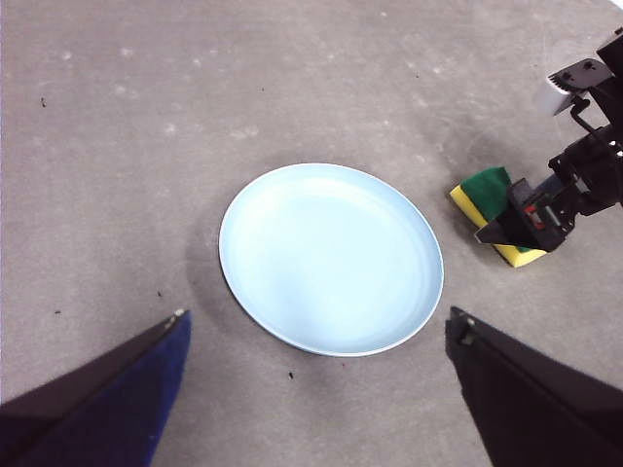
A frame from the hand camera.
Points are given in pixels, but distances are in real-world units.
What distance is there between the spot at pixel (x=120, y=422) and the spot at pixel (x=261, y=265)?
It's about 29.6 centimeters.

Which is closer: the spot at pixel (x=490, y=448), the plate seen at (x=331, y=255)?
The spot at pixel (x=490, y=448) is nearer.

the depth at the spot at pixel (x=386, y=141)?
About 53.3 centimeters from the camera.

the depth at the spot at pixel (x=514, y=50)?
Roughly 73.4 centimeters from the viewpoint.

